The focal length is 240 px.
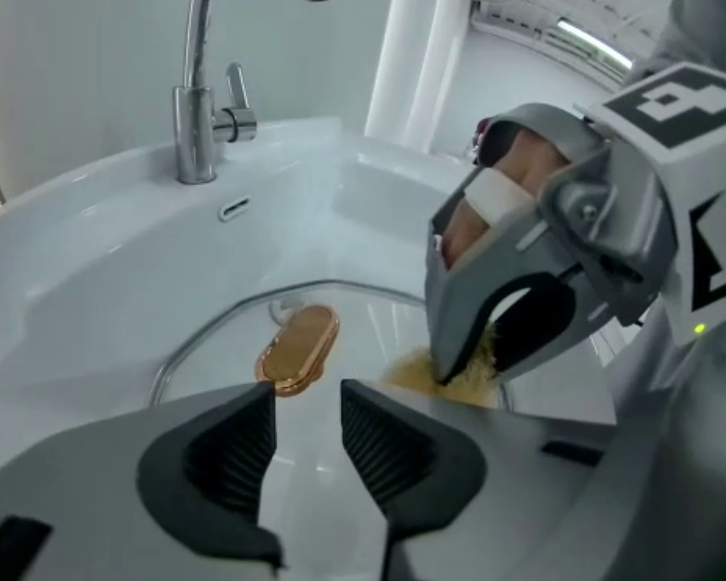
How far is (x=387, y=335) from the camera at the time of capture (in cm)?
32.0

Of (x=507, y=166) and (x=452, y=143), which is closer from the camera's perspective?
(x=507, y=166)

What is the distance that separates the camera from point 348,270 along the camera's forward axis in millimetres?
389

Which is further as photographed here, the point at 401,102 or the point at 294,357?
the point at 401,102

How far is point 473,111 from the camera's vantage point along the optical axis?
256.4 cm

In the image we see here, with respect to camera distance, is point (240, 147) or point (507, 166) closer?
point (507, 166)

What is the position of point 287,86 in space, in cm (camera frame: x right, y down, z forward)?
(-17.6, -53.9, 46.9)

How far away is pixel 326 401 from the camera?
22.8 cm

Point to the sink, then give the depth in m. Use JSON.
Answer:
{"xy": [93, 274], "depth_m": 0.104}

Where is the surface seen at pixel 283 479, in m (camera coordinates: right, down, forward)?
(-0.055, 0.154, 0.157)

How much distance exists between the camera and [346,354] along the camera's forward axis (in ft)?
0.928

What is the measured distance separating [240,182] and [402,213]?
315 mm

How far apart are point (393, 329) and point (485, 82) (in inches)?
150.14

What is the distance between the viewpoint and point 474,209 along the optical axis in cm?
11.6

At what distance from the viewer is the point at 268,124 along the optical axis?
0.346 metres

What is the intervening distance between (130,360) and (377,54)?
4.630 ft

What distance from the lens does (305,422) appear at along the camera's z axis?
205mm

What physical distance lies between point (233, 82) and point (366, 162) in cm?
29.2
